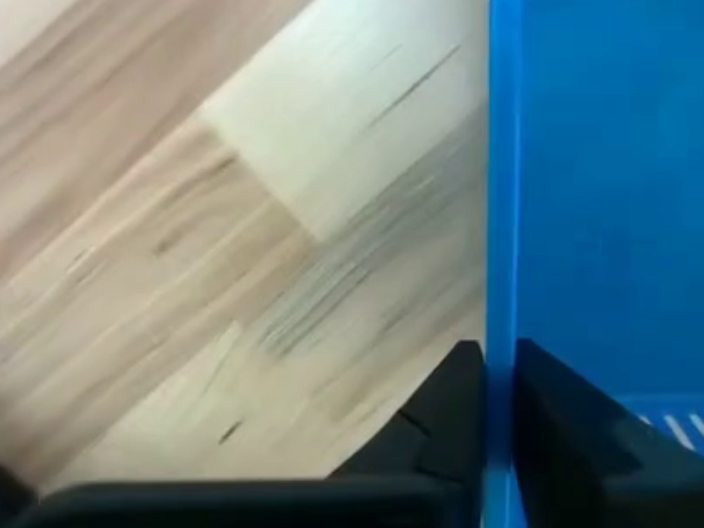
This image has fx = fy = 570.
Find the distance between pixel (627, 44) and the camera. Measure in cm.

13.8 cm

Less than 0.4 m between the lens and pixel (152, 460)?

yes

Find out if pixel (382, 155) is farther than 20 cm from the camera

no

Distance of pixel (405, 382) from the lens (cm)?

15.3 cm

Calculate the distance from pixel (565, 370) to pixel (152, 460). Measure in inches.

4.8 in

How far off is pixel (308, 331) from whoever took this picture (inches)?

6.0 in

